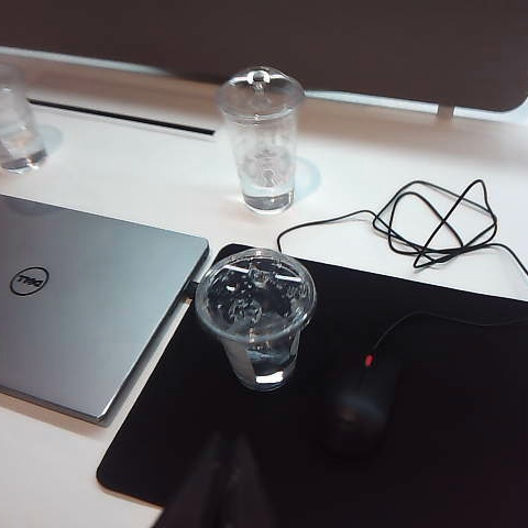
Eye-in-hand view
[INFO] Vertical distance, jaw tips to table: 32 cm
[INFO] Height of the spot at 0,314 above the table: 2 cm
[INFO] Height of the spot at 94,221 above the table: 2 cm
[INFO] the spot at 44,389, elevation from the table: 2 cm
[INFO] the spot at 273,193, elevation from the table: 3 cm
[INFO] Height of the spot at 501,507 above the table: 0 cm
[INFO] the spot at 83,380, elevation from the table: 2 cm
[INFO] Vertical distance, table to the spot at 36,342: 2 cm
